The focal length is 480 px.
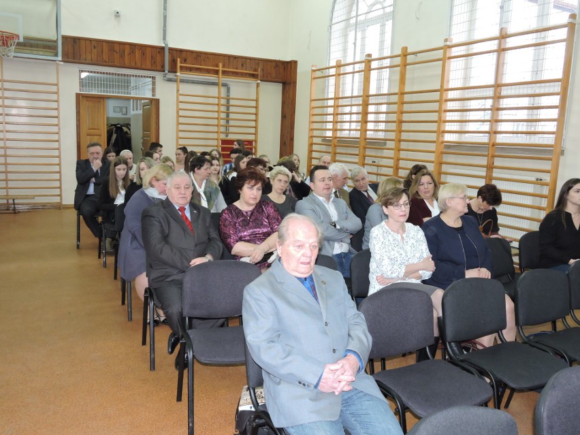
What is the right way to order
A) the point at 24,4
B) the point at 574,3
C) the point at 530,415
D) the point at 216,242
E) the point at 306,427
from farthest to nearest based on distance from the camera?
the point at 24,4 → the point at 574,3 → the point at 216,242 → the point at 530,415 → the point at 306,427

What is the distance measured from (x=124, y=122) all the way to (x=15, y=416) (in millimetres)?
10120

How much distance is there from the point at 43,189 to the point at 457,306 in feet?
28.6

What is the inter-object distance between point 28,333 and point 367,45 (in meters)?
7.21

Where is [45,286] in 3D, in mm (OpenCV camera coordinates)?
(-2368, 674, 4695)

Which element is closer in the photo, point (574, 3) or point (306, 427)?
point (306, 427)

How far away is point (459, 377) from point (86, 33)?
911 cm

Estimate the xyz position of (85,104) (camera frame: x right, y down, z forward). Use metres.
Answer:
(-3.95, -2.18, 9.34)

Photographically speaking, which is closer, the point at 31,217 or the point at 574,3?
the point at 574,3

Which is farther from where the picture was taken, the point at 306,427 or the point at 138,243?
the point at 138,243

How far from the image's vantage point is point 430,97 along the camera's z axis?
7.29 m

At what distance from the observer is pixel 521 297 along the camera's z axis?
286 centimetres

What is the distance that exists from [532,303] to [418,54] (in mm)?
5503

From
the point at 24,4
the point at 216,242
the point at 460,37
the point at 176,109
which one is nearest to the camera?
the point at 216,242

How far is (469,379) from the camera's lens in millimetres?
2275

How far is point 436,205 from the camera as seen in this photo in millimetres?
4559

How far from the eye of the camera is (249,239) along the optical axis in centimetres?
360

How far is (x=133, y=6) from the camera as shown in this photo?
927 cm

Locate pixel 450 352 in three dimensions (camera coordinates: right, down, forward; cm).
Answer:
(85, 72, 257)

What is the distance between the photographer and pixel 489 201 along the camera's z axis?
4551 millimetres

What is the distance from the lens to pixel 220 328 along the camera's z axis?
276cm

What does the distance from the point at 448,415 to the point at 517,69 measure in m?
5.72

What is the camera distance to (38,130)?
9094 mm
